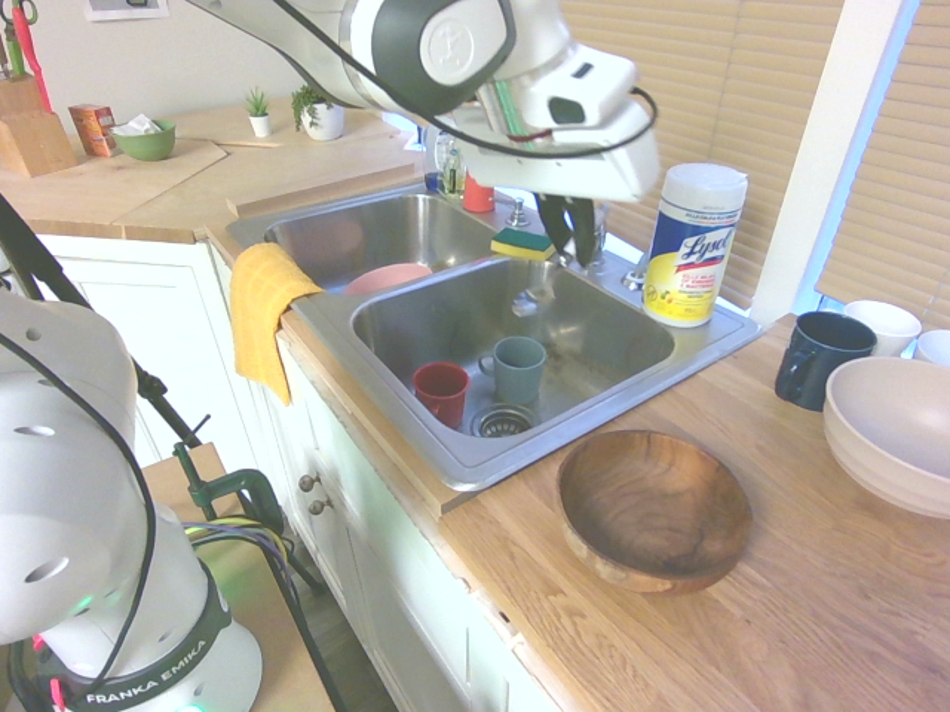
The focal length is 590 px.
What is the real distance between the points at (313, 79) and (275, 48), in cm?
3.4
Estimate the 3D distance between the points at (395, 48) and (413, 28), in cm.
1.7
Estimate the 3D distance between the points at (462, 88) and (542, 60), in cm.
9.4
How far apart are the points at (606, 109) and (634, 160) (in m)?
0.049
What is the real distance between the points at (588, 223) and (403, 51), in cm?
27.5
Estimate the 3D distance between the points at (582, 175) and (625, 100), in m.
0.073
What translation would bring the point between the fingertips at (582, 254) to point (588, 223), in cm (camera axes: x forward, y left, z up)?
-3.9, 0.1, 2.5
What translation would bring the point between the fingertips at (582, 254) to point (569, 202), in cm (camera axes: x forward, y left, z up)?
-6.4, 2.5, 3.9
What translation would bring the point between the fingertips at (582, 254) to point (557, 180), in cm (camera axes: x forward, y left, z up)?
-8.7, 3.9, 5.4
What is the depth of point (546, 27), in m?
0.445
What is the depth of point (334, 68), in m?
0.437
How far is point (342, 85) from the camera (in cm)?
44.7
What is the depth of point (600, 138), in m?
0.478
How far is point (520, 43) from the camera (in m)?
0.416
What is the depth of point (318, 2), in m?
0.431
